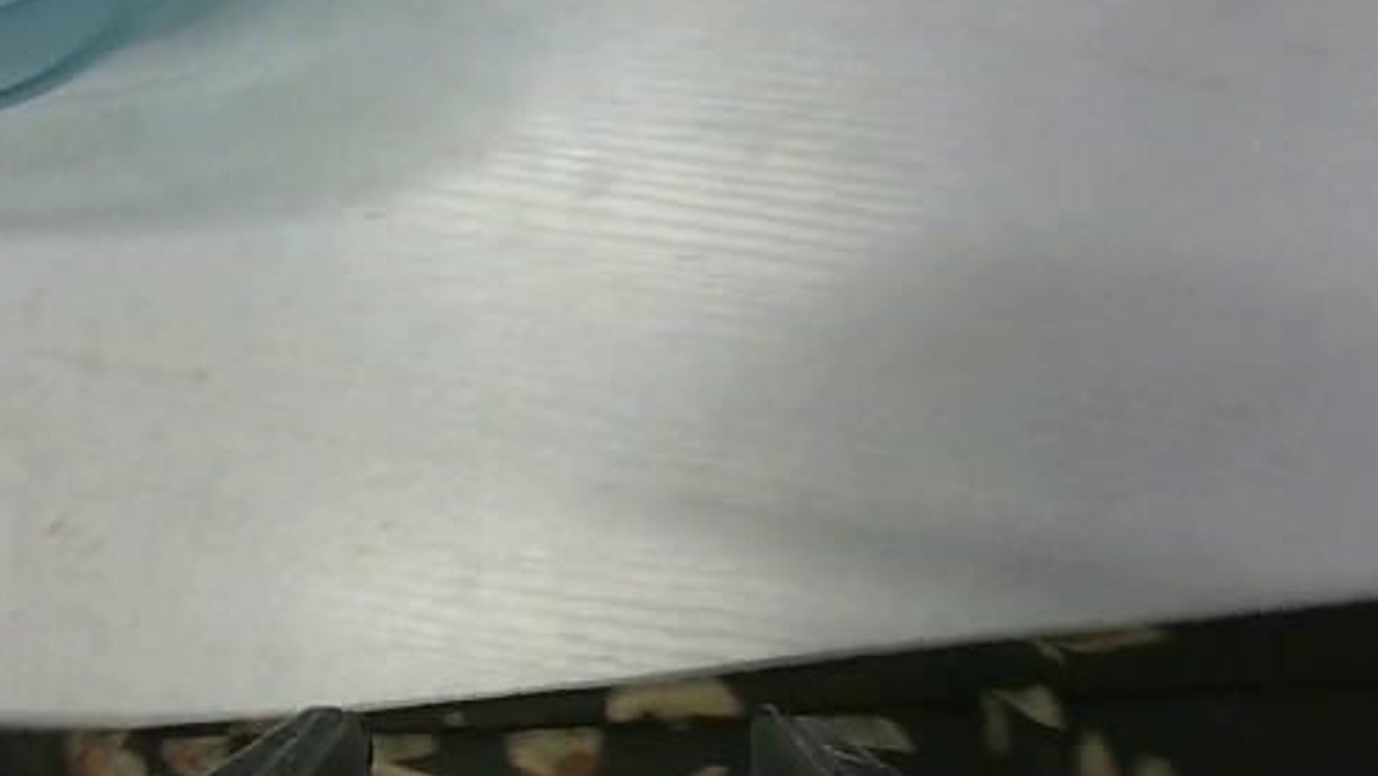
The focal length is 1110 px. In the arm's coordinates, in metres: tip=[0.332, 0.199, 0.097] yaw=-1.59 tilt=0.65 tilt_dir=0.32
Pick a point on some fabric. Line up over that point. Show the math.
Fabric: at (1253, 774)
Spot straight below the gripper: (652, 519)
Offset right in the picture ~ 0.121 m
Offset up in the picture ~ -0.042 m
Picture right, in the arm's axes = (cos(yaw), sin(yaw)) = (cos(-1.59), sin(-1.59)) = (-0.019, -1.000)
Picture up, in the arm's axes = (-sin(yaw), cos(yaw)) = (1.000, -0.019)
Move = offset right * picture right + offset up * picture up = 0.121 * (-0.019, -1.000) + (-0.042) * (1.000, -0.019) = (-0.044, -0.120) m
Goal = tip + move = (0.332, 0.199) + (-0.044, -0.120) = (0.288, 0.079) m
Distance to move = sqrt((-0.044)**2 + (-0.120)**2) = 0.128 m
Lined up before the move (within 0.02 m)? 0.128 >= 0.02, so no
